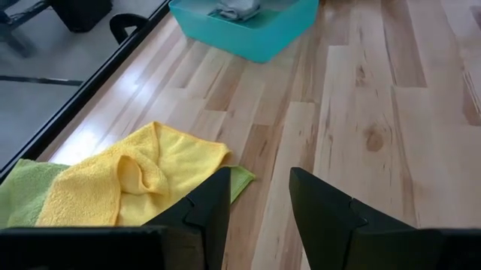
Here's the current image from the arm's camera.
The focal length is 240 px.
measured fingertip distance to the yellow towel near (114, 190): 229 mm.
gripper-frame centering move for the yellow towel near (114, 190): Left: 155 mm and down: 95 mm.
